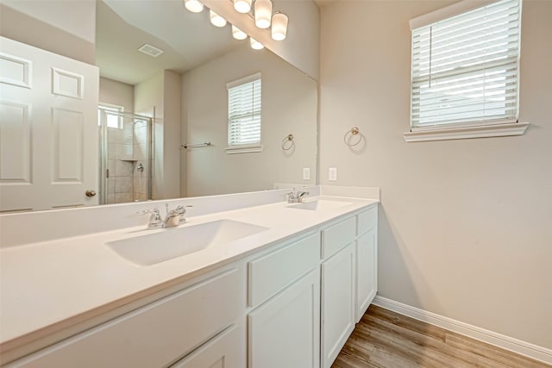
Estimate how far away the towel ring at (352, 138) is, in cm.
205.6
